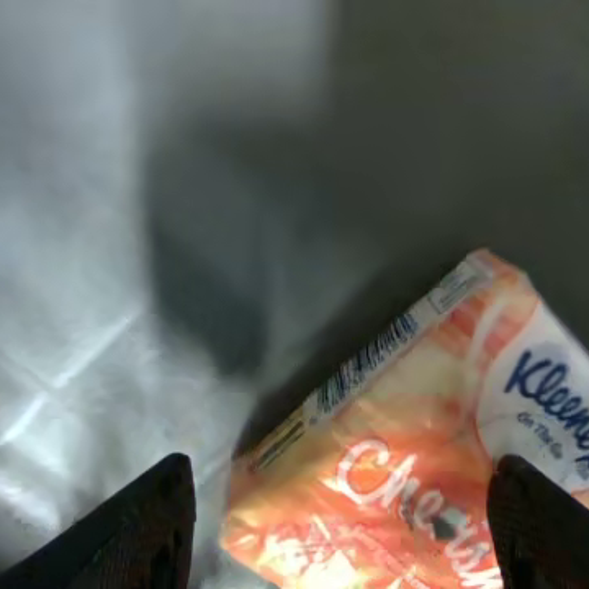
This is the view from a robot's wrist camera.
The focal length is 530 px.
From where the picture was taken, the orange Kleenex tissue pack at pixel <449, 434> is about 9.6 centimetres away.
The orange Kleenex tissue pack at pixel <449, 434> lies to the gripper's right.
